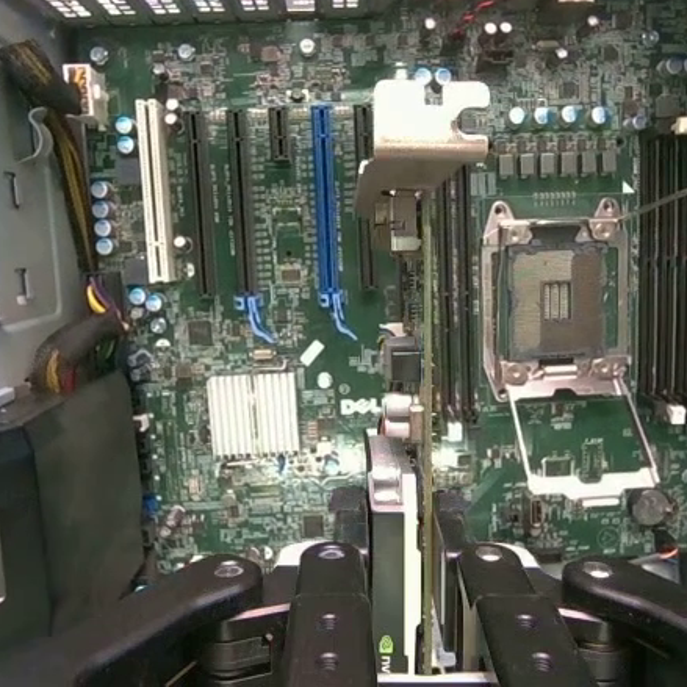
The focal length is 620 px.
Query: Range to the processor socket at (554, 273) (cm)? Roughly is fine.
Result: 31 centimetres.
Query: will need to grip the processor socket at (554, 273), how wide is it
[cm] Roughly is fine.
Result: 8 centimetres.
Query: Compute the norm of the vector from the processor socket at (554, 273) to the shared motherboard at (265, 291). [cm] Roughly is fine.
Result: 15 centimetres.
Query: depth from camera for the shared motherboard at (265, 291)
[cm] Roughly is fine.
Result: 31 centimetres.
